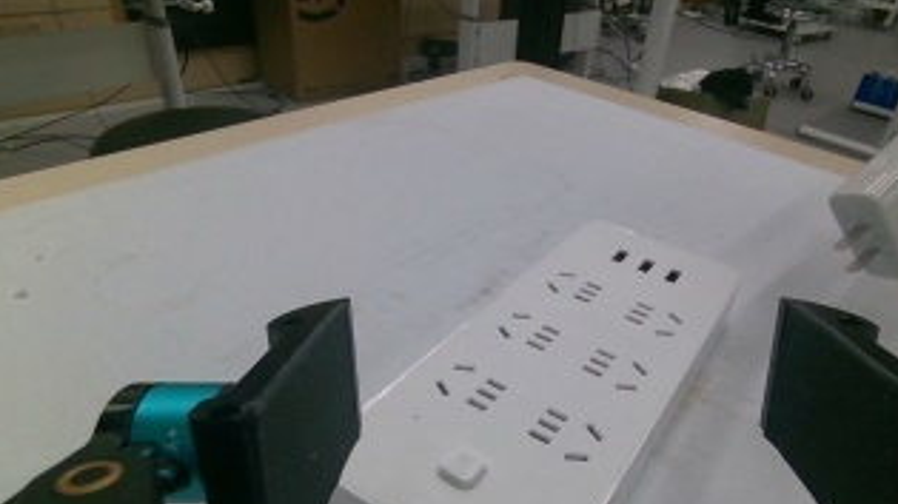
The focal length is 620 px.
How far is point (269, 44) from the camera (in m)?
2.476
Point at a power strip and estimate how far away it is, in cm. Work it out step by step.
Location: (514, 431)
Endpoints: (430, 352), (638, 471)
Apparent size = √((638 - 430)² + (471 - 352)²) = 240 px
Actual size ≈ 8.8 cm
Depth = focal length × actual size / apparent size = 620 × 8.8 / 240 = 22.7 cm
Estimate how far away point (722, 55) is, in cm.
330.1
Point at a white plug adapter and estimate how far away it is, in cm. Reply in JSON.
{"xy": [890, 240], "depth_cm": 25.9}
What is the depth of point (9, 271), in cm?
30.3
